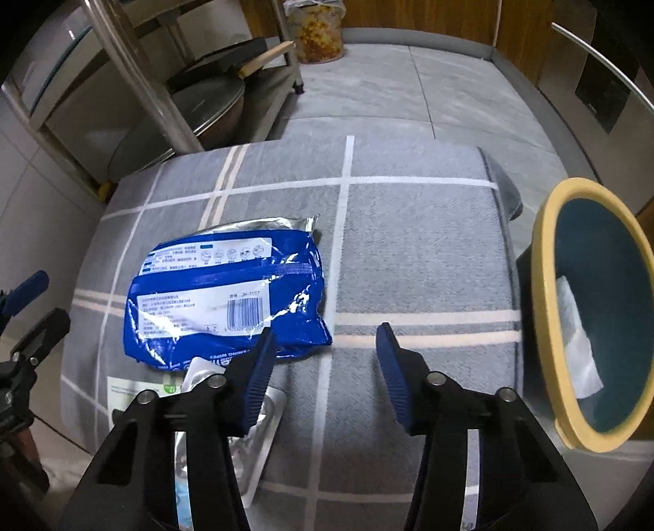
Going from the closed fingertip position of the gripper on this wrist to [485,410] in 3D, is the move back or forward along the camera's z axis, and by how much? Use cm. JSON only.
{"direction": "back", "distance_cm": 6.8}

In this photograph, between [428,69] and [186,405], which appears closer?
[186,405]

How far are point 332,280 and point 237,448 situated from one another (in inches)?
5.27

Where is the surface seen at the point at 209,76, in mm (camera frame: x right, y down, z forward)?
(-274, -447, 406)

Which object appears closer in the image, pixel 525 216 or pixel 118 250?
pixel 118 250

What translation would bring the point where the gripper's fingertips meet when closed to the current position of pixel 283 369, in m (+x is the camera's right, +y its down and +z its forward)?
(-0.031, 0.030, 0.028)

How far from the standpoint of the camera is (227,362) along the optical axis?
0.491ft

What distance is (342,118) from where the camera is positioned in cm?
58.8

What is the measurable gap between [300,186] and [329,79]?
76.4 centimetres

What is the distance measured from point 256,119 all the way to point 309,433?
21.96 inches

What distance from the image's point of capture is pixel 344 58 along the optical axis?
2.539ft

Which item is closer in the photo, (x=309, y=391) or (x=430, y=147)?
(x=309, y=391)

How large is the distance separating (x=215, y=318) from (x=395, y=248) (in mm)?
135

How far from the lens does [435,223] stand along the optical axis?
0.178m

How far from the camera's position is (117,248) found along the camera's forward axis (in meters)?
0.227

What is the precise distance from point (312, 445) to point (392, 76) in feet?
3.239

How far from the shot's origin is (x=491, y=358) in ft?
0.443

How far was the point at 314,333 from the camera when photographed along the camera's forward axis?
0.148 metres

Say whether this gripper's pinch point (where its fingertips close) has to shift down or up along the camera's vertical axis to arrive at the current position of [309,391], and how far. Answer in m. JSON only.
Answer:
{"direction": "down", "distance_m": 0.042}

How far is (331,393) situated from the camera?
5.79 inches

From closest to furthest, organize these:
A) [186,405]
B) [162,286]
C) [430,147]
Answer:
[186,405] < [162,286] < [430,147]

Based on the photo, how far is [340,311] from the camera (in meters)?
0.167

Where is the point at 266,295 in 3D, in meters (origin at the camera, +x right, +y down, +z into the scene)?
(-0.039, 0.016, 0.156)

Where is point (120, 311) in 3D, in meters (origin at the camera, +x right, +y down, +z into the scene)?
(-0.217, 0.044, 0.194)

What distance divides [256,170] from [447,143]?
191mm

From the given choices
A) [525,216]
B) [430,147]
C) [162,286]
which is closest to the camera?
[162,286]

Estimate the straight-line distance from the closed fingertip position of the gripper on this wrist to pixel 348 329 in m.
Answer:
0.035
